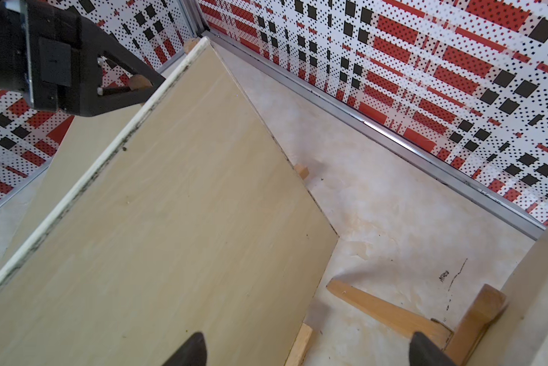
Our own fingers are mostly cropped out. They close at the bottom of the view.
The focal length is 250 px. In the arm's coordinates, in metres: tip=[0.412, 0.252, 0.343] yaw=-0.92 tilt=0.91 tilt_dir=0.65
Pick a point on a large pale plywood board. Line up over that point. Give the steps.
Large pale plywood board: at (159, 226)
Spot straight below the gripper: (303, 340)
Gap right in the image ≈ -0.097 m
Gap up in the image ≈ 0.065 m
Image right, in the arm's axes = (cos(yaw), sin(yaw)) = (cos(-0.92), sin(-0.92)) = (0.606, -0.796)
Image up, in the arm's axes = (-sin(yaw), cos(yaw)) = (0.796, 0.606)
Move = gap right · image right + gap up · image up = -0.097 · (0.606, -0.796) + 0.065 · (0.796, 0.606) = (-0.007, 0.117) m
New position = tip + move = (0.412, 0.252) + (-0.007, 0.117) = (0.405, 0.369) m
Distance to move = √((-0.007)² + 0.117²) = 0.117 m
Lined up to begin with (within 0.02 m)? 0.117 ≥ 0.02, so no
